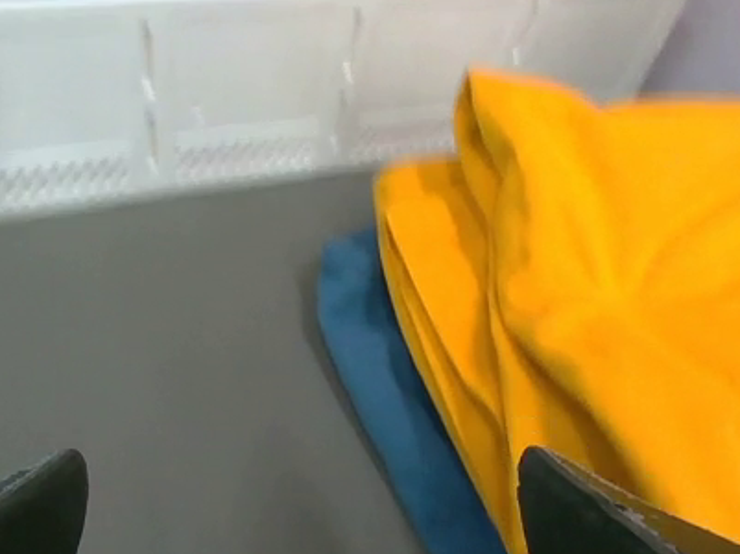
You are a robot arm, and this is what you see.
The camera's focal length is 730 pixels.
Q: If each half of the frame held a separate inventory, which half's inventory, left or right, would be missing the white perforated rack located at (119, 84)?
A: right
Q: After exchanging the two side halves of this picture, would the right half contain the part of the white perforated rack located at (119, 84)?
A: yes
